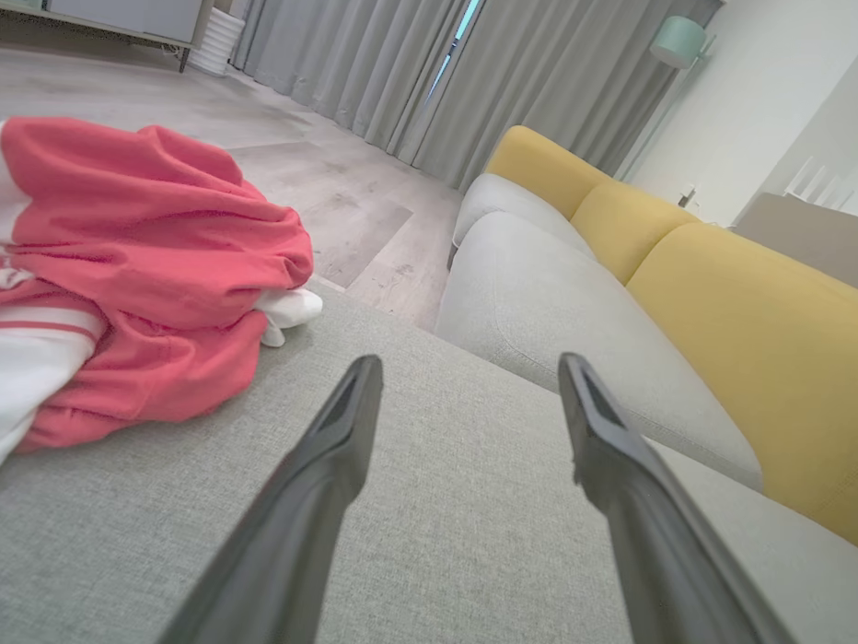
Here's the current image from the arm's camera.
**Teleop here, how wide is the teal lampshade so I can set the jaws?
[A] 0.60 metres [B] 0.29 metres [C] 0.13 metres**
[B] 0.29 metres

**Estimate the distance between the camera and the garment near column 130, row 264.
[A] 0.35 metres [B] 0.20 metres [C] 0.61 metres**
[B] 0.20 metres

